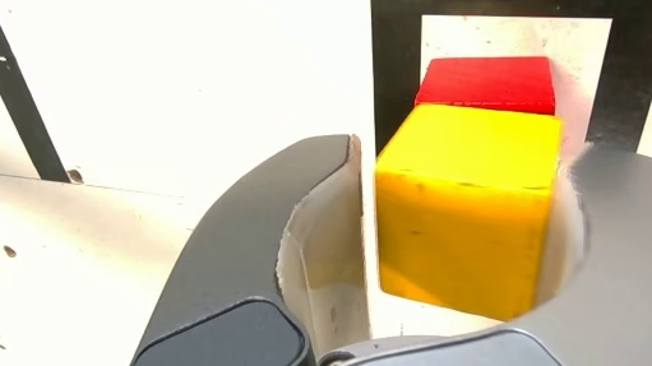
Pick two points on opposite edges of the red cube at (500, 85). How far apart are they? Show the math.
True size ≈ 4.0 cm
Opposite edges: (421, 85), (553, 85)
Size in the image = 553 − 421 = 132 px
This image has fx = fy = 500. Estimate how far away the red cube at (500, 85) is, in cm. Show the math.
Distance = focal length × true size ÷ size in the image = 500 × 4.0 ÷ 132 = 15.2 cm
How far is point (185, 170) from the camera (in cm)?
24.1
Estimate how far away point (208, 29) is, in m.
0.197
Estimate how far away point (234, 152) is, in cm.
22.7
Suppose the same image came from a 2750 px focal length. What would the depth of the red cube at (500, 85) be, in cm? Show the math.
Distance = focal length × true size ÷ size in the image = 2750 × 4.0 ÷ 132 = 83.3 cm
